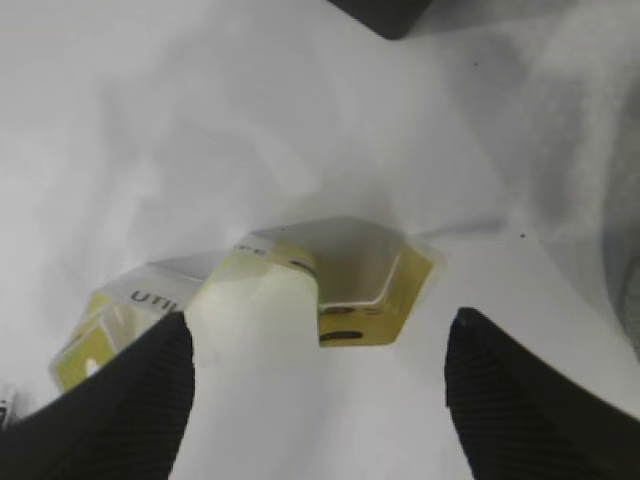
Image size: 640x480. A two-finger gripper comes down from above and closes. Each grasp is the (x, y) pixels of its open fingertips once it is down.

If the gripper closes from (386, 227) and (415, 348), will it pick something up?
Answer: Yes

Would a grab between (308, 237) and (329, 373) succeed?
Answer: No

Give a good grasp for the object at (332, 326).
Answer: [[283, 332], [465, 253]]

